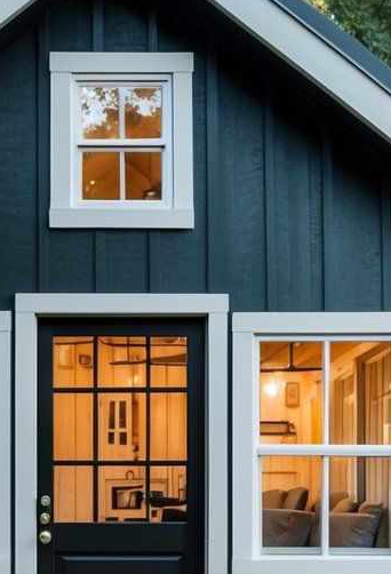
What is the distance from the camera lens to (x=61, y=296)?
5.37m

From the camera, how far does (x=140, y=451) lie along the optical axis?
5.49m

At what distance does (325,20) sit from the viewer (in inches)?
213

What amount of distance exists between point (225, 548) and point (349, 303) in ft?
4.89

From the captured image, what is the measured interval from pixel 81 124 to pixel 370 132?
1.58 meters

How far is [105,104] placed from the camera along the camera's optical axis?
5.68 meters

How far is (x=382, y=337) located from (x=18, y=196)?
2138mm

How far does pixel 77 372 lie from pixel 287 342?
3.87 ft

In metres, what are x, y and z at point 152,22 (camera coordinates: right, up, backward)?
(-0.25, 1.48, -5.66)

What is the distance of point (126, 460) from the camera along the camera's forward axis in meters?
5.47

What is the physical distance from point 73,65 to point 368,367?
2.36 meters

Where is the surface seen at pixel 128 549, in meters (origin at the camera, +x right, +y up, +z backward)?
(-0.37, -1.45, -5.41)

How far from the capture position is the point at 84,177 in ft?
18.3

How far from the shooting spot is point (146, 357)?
5532 millimetres

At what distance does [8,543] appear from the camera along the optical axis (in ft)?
17.2

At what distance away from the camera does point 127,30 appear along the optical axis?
5.67m

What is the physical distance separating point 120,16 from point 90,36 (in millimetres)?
207

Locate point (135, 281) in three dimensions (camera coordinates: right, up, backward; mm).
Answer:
(-331, 26, -5458)
